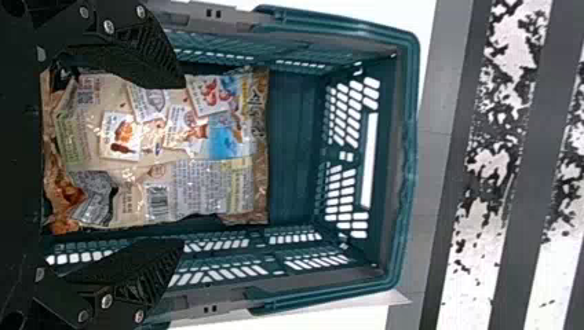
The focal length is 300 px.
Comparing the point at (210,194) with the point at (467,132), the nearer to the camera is the point at (210,194).
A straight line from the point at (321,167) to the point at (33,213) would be 27.2 centimetres long.
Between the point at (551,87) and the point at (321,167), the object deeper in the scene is the point at (551,87).
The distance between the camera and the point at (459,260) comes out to 157.1 centimetres.
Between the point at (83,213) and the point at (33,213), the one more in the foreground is the point at (33,213).
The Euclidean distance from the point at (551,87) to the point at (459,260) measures 107.7 centimetres.
